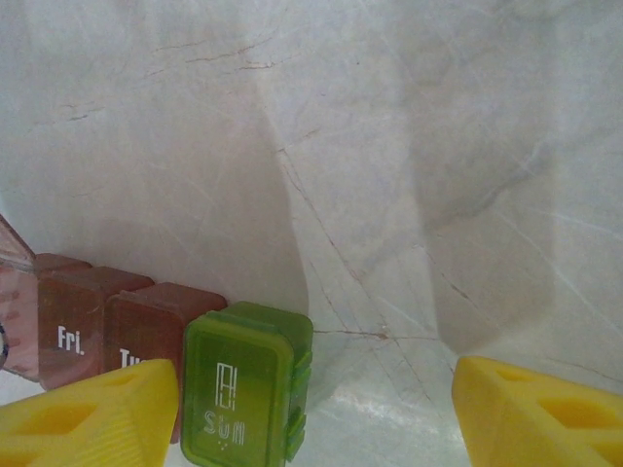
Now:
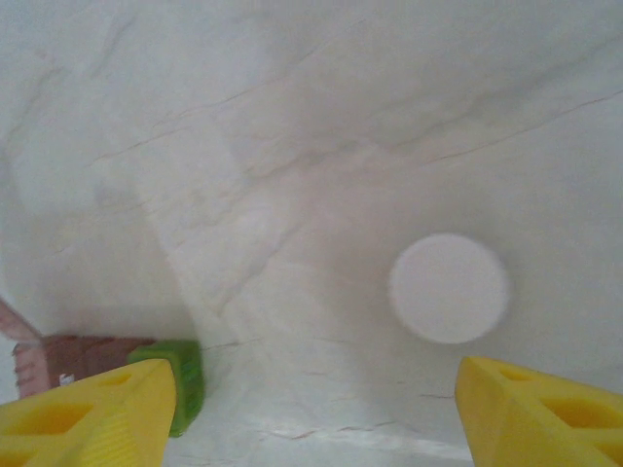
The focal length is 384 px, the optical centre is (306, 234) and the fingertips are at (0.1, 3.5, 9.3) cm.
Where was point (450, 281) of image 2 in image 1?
out of view
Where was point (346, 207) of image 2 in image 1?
out of view
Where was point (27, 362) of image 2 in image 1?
[8, 290]
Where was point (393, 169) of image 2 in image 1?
out of view
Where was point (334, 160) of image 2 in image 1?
out of view
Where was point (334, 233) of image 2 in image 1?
out of view
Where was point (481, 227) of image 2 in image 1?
out of view
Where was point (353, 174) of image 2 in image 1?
out of view
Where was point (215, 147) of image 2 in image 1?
out of view
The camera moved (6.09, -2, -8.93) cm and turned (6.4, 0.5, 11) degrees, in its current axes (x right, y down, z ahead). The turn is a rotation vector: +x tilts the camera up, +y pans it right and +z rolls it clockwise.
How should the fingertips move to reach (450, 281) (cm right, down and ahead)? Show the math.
Match in image 1: out of view, so can't triangulate
Depth: about 15.3 cm
Right of the camera = (x - centre x) * depth / focal length = (450 - 306) * 15.3 / 384 = 5.7 cm
Down from the camera = (y - centre y) * depth / focal length = (281 - 234) * 15.3 / 384 = 1.9 cm
Offset = (right, down, depth) - fingertips = (5.7, 1.9, 15.3) - (0.1, 3.5, 9.3) = (5.6, -1.6, 6.0) cm
If I closed now, would that point be between the fingertips? no
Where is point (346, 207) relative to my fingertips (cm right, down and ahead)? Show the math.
Match in image 1: out of view, so can't triangulate
Depth: about 16.6 cm
Right of the camera = (x - centre x) * depth / focal length = (346 - 306) * 16.6 / 384 = 1.7 cm
Down from the camera = (y - centre y) * depth / focal length = (207 - 234) * 16.6 / 384 = -1.2 cm
Offset = (right, down, depth) - fingertips = (1.7, -1.2, 16.6) - (0.1, 3.5, 9.3) = (1.6, -4.7, 7.3) cm
If I closed now, would that point be between the fingertips? no
